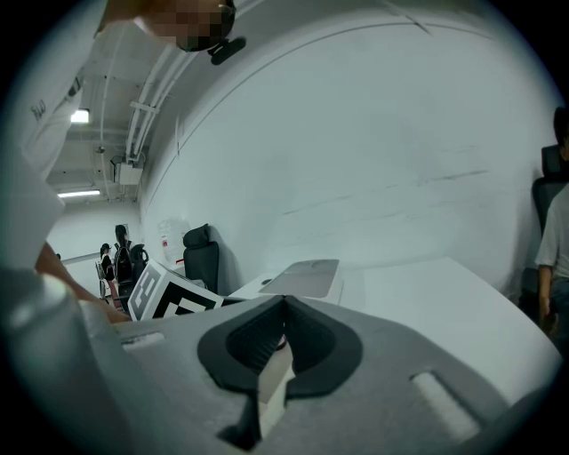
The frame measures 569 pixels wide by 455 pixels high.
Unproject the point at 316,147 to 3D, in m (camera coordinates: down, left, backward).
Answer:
(-0.372, -0.140, -0.555)

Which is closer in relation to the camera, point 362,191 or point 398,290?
point 398,290

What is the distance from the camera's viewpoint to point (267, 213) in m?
0.725

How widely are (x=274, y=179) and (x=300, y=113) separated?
14.86 inches

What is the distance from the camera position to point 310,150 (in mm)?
569

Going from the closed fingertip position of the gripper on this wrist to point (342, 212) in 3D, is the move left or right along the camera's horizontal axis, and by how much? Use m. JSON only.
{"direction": "right", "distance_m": 0.250}

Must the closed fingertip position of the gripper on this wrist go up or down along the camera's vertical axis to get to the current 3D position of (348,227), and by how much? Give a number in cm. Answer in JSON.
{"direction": "up", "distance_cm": 5.6}

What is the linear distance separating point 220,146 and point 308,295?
1.087 m

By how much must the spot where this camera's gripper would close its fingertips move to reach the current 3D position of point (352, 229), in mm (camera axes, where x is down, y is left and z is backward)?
(-45, -290, -425)

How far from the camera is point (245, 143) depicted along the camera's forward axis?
734 mm

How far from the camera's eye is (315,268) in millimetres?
449

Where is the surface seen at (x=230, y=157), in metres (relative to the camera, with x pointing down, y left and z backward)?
(-0.472, 0.369, -0.806)

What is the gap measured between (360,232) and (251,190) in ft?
2.016

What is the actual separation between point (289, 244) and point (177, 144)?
181.4 centimetres

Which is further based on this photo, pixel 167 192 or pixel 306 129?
pixel 167 192

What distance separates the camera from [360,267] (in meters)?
0.529

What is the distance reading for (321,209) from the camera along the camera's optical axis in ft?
1.919

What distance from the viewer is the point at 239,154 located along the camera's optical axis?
0.766 metres

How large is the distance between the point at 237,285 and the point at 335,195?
902 mm

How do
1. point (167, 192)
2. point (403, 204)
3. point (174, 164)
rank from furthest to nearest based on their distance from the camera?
point (167, 192), point (174, 164), point (403, 204)

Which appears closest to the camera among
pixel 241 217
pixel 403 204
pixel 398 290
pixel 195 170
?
pixel 398 290

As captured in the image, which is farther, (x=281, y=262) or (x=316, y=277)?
(x=281, y=262)

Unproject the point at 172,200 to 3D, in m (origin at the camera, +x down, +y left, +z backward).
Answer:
(-0.346, 1.430, -1.377)

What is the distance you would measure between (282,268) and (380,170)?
668mm

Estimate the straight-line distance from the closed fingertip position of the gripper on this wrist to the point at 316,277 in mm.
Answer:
305

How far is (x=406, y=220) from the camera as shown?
421 millimetres

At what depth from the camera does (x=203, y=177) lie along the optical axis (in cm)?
98.0
